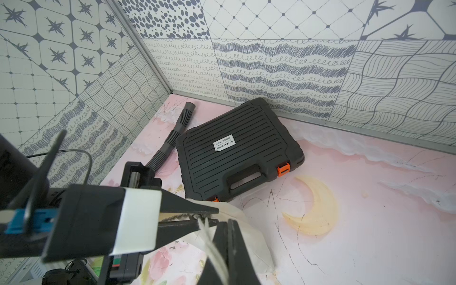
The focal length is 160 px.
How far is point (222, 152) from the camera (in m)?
0.52
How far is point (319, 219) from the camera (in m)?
0.42
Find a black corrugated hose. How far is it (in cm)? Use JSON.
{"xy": [160, 156], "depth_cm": 62.3}
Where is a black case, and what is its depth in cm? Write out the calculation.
Pixel: (265, 147)
Edges: (182, 178), (285, 128)
Size in the image = sqrt((285 - 182)^2 + (178 - 128)^2) = 114 px
True size ≈ 35.9 cm
Distance = focal length * true size / size in the image = 160 * 35.9 / 114 = 50.4 cm
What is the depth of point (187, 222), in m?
0.17
